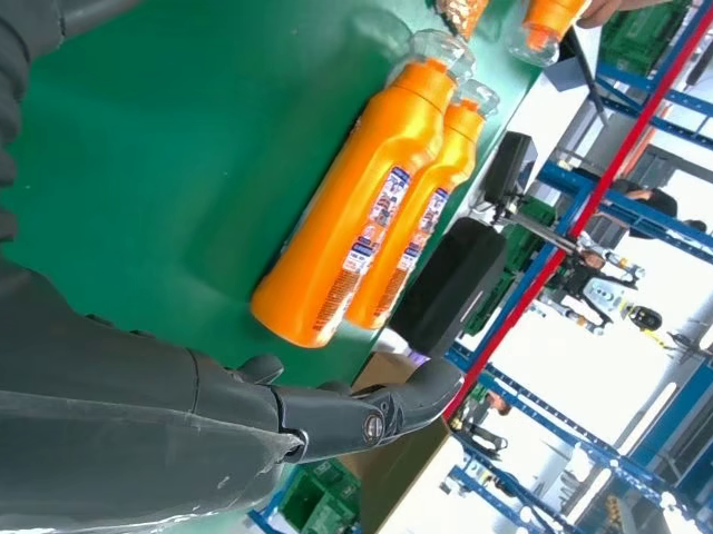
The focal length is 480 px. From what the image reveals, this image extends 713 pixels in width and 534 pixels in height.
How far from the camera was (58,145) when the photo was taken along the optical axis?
9.03 inches

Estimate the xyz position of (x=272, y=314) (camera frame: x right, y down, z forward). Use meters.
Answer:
(-0.075, 0.042, 0.422)

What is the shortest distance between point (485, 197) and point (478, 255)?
10.8 cm

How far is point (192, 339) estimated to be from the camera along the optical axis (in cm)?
41.2

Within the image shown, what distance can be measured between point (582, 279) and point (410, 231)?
372.6 cm

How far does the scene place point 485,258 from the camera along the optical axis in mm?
859

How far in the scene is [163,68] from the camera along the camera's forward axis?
0.253m

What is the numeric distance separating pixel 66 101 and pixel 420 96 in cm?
27.1

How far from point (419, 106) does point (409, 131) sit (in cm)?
2.3

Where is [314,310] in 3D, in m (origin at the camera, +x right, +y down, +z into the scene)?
(-0.037, 0.039, 0.421)

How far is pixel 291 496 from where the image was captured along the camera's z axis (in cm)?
257.2

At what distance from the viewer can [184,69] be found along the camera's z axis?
0.868ft

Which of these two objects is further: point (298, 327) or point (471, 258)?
point (471, 258)

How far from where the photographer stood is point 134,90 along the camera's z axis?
0.810 ft

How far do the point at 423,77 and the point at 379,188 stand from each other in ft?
0.328

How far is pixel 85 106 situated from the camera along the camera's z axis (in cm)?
23.0

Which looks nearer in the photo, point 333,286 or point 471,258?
point 333,286

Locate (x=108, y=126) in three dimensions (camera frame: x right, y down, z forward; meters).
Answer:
(-0.130, -0.074, 0.246)

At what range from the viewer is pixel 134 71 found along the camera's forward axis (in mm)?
241

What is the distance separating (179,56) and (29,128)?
0.086 meters
